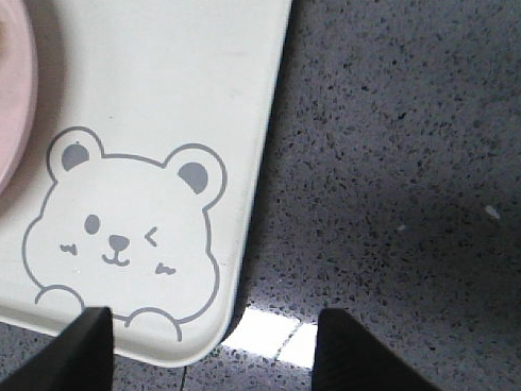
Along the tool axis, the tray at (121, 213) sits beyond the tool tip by 6.4 in.
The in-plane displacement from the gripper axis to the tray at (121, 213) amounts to 1.9 in to the left and 1.1 in down.
